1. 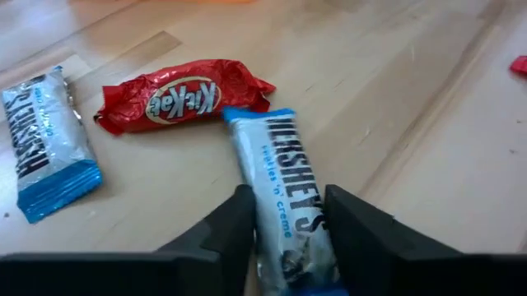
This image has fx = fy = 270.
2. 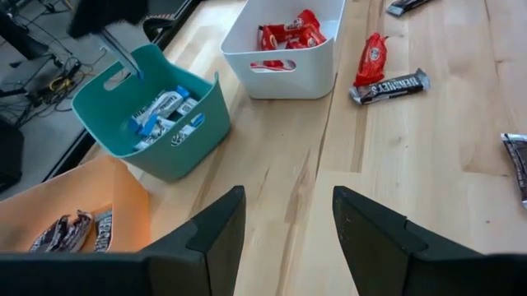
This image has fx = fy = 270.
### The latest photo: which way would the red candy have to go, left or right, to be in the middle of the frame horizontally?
left

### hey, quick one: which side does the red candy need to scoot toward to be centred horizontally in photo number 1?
right

